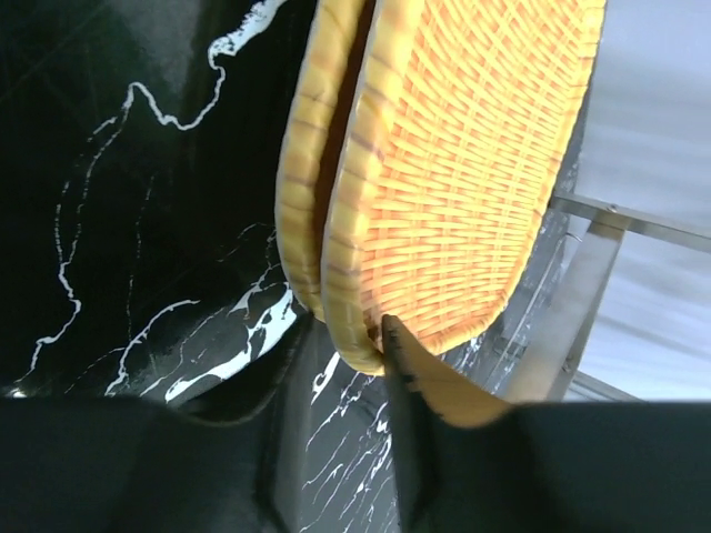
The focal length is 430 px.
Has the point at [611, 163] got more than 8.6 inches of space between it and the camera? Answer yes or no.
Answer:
Yes.
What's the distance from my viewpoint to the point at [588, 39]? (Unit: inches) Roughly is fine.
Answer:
9 inches.
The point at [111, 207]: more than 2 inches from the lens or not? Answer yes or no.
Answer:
Yes.
